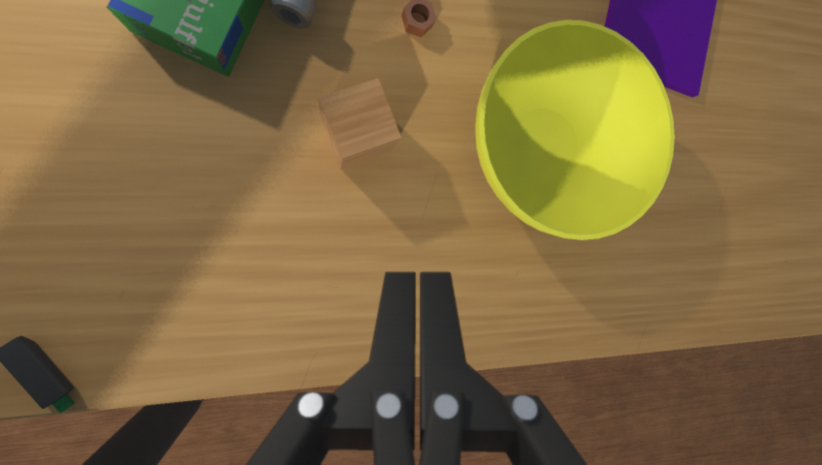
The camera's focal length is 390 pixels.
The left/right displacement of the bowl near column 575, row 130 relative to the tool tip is 11.5 cm right.
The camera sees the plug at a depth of 20.8 cm.
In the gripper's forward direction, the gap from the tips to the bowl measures 18.9 cm.
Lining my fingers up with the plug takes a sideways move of 20.3 cm left.
